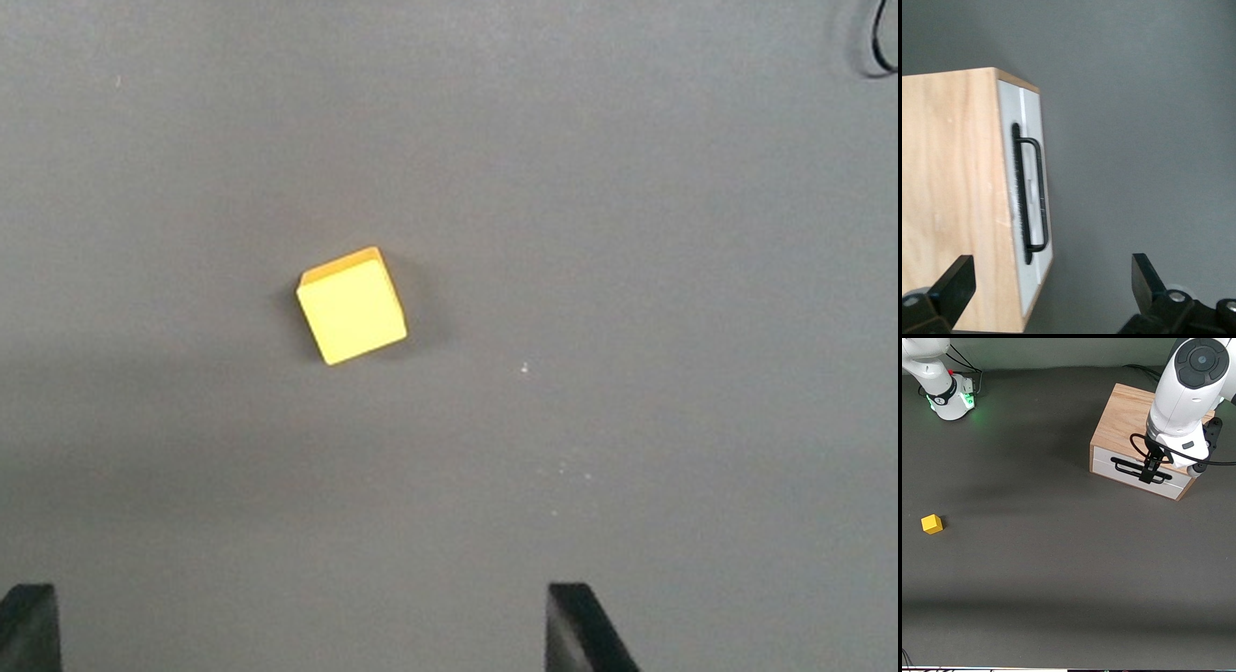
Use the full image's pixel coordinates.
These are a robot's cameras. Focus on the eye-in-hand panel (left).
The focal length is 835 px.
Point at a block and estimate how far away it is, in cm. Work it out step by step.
Pixel: (353, 308)
Edge pixels: (333, 261), (369, 354)
Size in pixels = sqrt((369 - 333)^2 + (354 - 261)^2) = 100 px
Physical size: about 5.8 cm
Distance = focal length * physical size / size in pixels = 835 * 5.8 / 100 = 48.4 cm
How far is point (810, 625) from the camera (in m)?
0.58
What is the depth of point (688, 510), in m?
0.56
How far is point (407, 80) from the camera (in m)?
0.49
